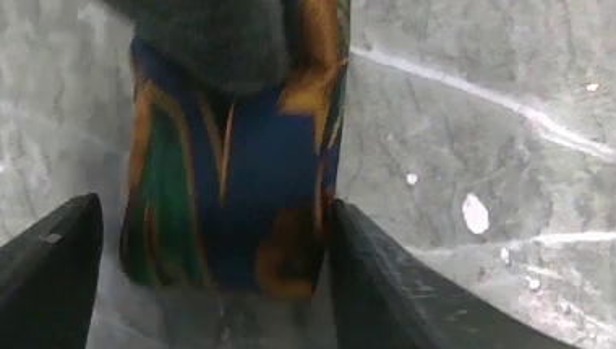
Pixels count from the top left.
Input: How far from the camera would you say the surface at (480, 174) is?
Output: about 16 cm
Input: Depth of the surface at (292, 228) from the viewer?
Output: about 13 cm
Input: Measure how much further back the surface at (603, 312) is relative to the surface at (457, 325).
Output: about 7 cm
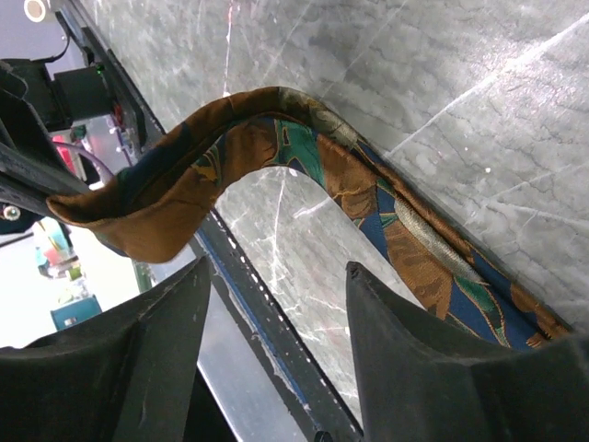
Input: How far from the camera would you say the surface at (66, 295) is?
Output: about 268 cm
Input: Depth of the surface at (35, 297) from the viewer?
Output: about 274 cm
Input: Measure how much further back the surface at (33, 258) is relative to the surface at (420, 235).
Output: about 276 cm
